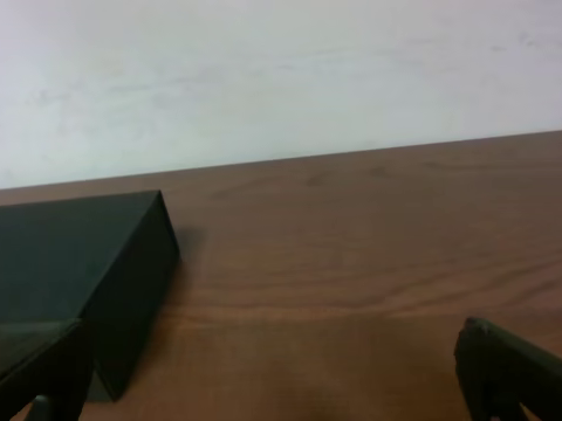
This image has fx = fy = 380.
The camera sees the white wall at pixel (251, 82) at a depth of 22.5 inches.
The camera sees the spot at (150, 83) at a depth of 22.8 inches.
The camera sees the spot at (422, 266) at a depth of 14.5 inches.
